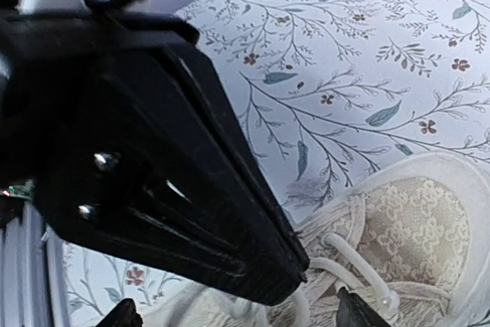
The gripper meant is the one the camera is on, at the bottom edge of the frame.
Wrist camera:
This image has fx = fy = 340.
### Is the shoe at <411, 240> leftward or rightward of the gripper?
Right

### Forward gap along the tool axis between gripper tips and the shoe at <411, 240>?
1.9 inches

